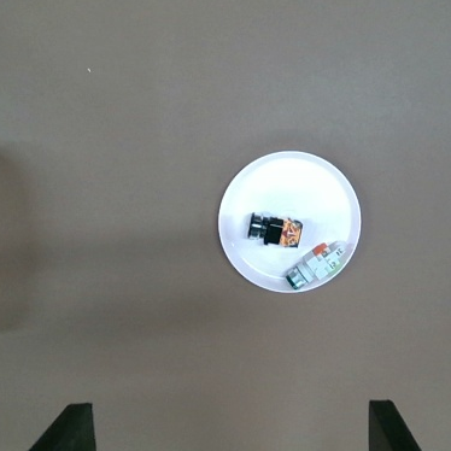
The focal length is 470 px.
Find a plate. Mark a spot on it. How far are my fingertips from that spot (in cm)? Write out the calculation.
Where the fingertips would meet: at (230, 410), depth ~ 16.4 cm
Plate: at (290, 183), depth ~ 61.1 cm
Ahead = object depth - fingertip depth = 61.1 - 16.4 = 44.7 cm
Right of the fingertips ~ 4.8 cm
Down from the fingertips ~ -13.4 cm
Distance = sqrt(ahead**2 + right**2 + down**2) = sqrt(44.7**2 + 4.8**2 + (-13.4)**2) = 46.9 cm
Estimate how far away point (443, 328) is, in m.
0.644
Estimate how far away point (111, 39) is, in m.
0.579
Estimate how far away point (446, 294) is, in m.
0.636
